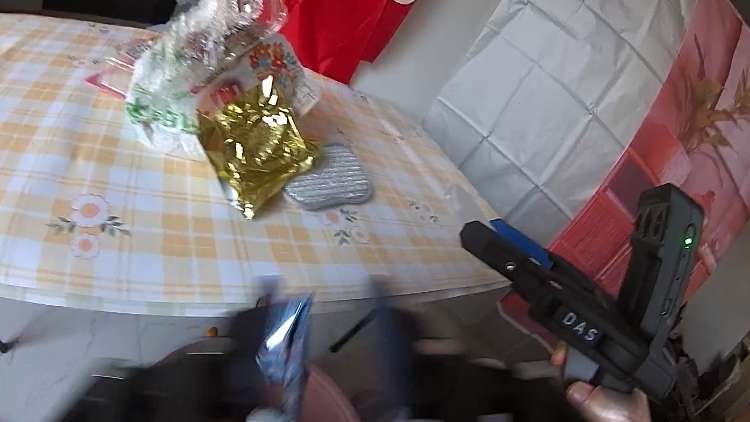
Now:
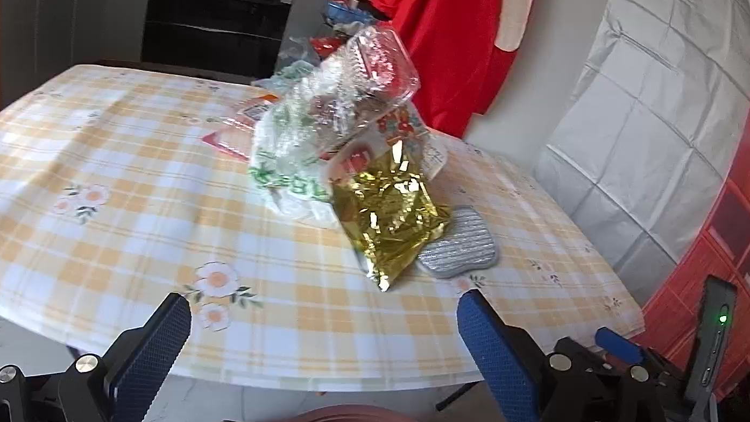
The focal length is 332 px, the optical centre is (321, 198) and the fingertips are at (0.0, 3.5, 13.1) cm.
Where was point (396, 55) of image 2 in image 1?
out of view
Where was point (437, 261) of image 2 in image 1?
[304, 193]
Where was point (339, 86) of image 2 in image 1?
[211, 21]
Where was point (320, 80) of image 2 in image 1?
[196, 17]
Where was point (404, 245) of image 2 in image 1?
[270, 176]
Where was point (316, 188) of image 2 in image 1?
[185, 121]
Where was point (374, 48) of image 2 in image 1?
out of view
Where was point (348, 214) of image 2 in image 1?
[212, 144]
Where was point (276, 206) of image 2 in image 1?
[148, 140]
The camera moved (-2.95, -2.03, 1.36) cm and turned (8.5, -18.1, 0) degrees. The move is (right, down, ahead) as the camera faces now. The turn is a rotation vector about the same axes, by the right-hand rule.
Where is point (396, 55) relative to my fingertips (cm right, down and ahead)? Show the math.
In image 1: out of view, so can't triangulate
Depth by eye ~ 28.9 cm
Right of the camera ~ 7.1 cm
Down from the camera ~ -13.5 cm
Offset = (right, down, depth) - fingertips = (7.1, -13.5, 28.9) - (0.0, 3.5, 13.1) = (7.1, -17.0, 15.8) cm
Between the fingers? no
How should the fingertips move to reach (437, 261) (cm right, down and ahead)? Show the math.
In image 1: (304, 193)
Lens distortion: too large to triangulate
Depth by eye ~ 35.0 cm
Right of the camera ~ 12.9 cm
Down from the camera ~ 7.1 cm
Offset = (right, down, depth) - fingertips = (12.9, 7.1, 35.0) - (0.0, 3.5, 13.1) = (12.9, 3.6, 21.9) cm
Between the fingers? no
